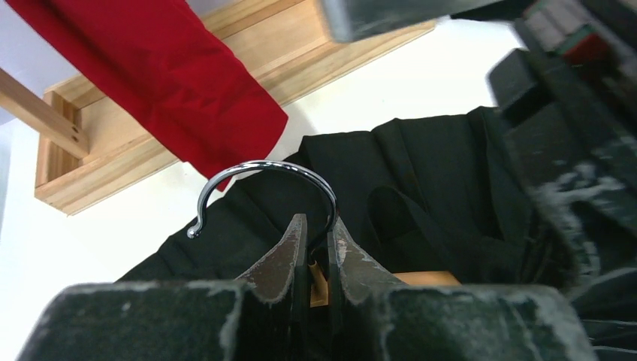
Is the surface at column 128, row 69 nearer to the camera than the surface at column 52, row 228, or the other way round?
the surface at column 128, row 69
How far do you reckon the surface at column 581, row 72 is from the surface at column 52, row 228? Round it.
54 centimeters
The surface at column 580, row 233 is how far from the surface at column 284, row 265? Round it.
7 centimeters
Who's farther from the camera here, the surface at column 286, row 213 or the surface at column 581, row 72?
the surface at column 286, row 213
